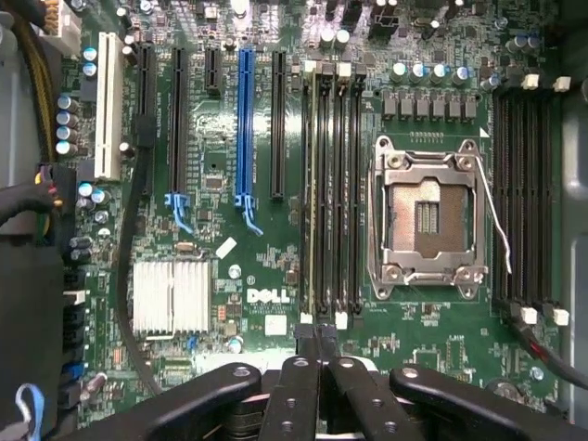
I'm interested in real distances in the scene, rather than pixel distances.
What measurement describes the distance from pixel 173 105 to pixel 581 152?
0.257 meters

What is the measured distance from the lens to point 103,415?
8.71 inches

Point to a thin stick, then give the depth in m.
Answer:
(313, 192), 0.228 m

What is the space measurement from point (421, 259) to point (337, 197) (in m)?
0.065

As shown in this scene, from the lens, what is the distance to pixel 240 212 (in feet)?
0.748

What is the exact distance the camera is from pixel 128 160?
225 millimetres

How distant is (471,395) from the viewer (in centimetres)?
8.8

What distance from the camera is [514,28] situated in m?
0.242

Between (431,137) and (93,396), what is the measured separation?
265mm

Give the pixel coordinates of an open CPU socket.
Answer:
(428, 215)

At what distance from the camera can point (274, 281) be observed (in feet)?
0.747

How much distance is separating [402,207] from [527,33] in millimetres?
145

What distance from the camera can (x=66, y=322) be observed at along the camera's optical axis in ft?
0.697

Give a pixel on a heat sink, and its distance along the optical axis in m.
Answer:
[171,296], 0.219 m

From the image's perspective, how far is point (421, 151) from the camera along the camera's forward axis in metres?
0.230

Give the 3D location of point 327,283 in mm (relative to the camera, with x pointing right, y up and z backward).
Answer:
(21, -39, -226)

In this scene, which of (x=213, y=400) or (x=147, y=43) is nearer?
(x=213, y=400)

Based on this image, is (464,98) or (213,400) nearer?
(213,400)

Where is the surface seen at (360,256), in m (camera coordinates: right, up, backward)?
(0.041, -0.023, -0.229)
